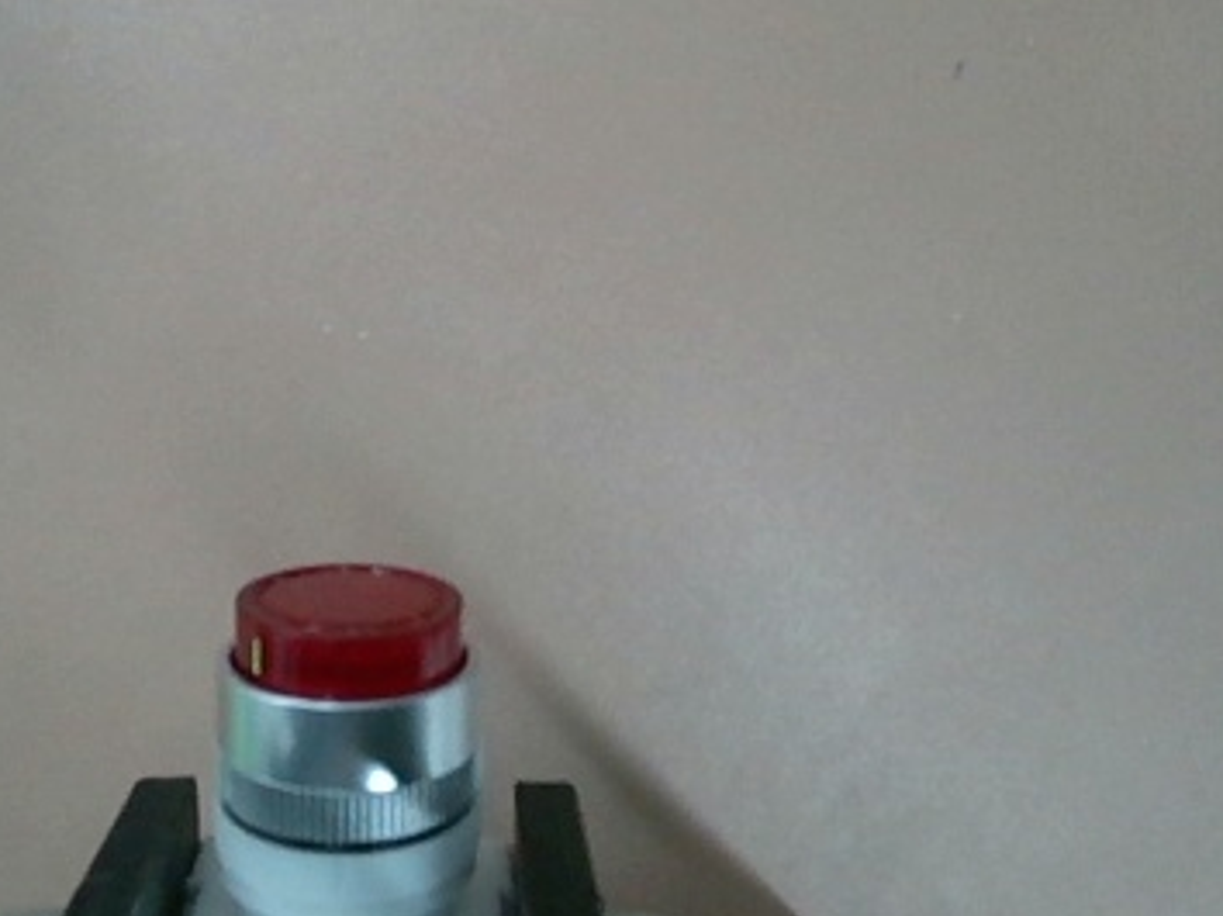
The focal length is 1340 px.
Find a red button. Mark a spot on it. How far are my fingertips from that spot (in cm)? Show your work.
Where the fingertips would meet: at (351, 905), depth ≈ 16.4 cm
Red button: at (343, 627), depth ≈ 13.2 cm
Forward = object depth − fingertip depth = 13.2 − 16.4 = -3.2 cm
Right of the fingertips ≈ 0.1 cm
Down from the fingertips ≈ -4.0 cm
Total distance = √(forward² + right² + down²) = √((-3.2)² + 0.1² + (-4.0)²) = 5.1 cm
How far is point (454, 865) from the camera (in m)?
0.136
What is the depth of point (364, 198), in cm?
34.9
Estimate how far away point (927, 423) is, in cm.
37.4
